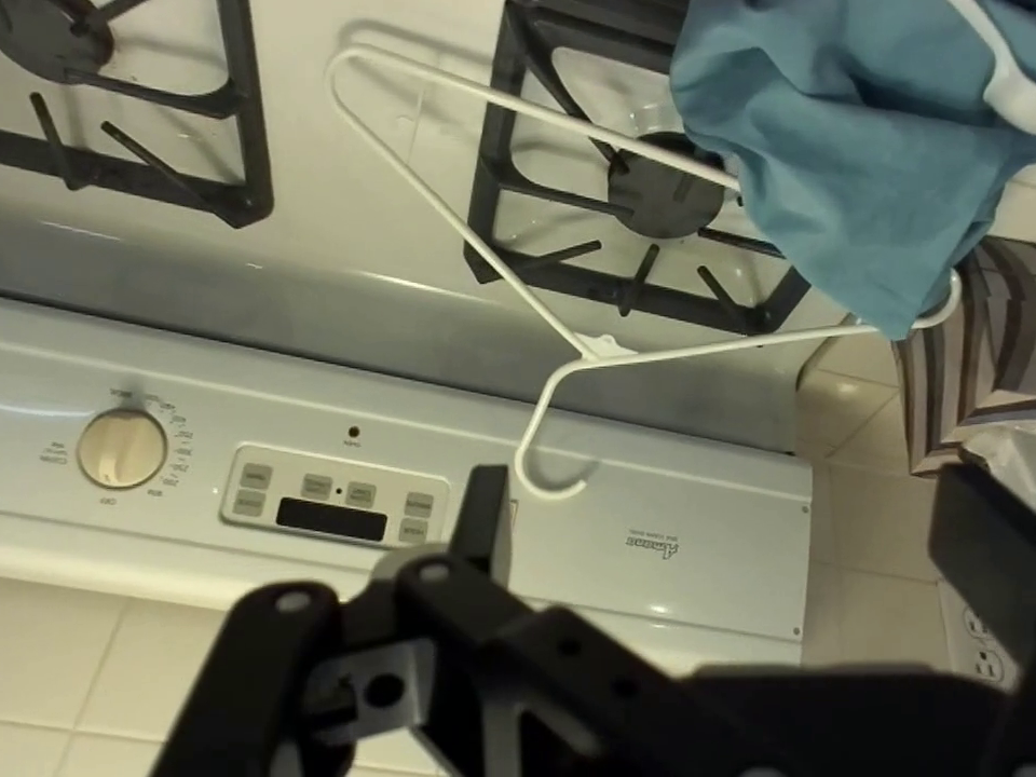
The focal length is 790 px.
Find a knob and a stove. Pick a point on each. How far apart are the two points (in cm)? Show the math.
Knob: pixel (124, 435), depth ≈ 52.3 cm
Stove: pixel (618, 233), depth ≈ 59.6 cm
Difference in the image plane ≈ 36.2 cm
Depth difference = 59.6 - 52.3 = 7.3 cm
Total distance = √(difference in the image plane² + depth difference²) = √(36.2² + 7.3²) = 36.9 cm
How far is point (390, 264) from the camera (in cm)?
63.5
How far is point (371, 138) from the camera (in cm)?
51.3
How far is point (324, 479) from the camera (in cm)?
54.9
